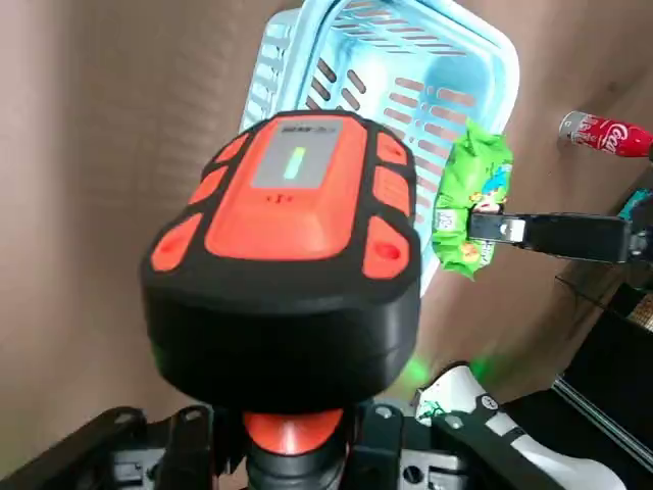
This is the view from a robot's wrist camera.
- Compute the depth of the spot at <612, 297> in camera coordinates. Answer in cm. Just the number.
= 124.9
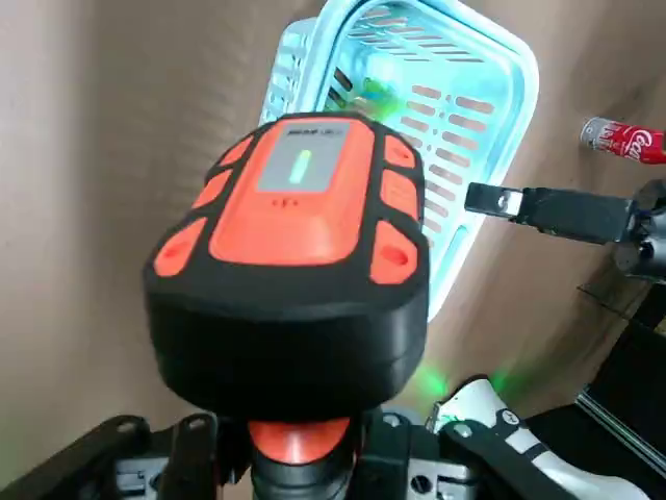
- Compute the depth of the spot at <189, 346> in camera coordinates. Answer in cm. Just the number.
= 7.4
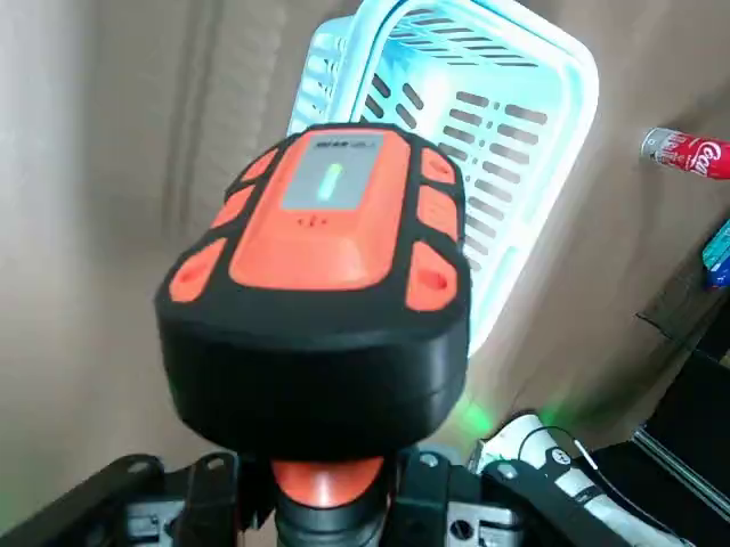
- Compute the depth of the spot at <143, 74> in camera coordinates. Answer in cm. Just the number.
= 37.0
